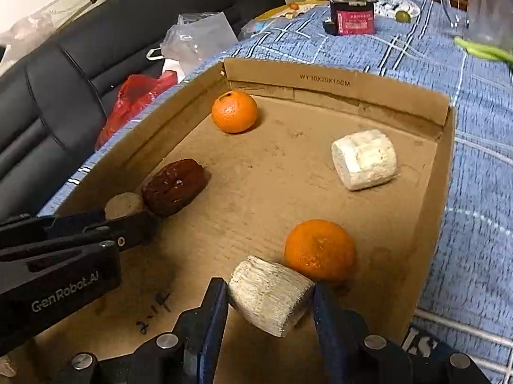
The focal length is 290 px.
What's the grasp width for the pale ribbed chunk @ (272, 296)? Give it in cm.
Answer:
3.4
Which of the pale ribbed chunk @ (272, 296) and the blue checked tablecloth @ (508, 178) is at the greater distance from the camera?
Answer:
blue checked tablecloth
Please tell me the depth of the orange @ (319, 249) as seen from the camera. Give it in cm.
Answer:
12.6
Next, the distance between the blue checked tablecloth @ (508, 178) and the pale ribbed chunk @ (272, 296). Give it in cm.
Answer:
18.8
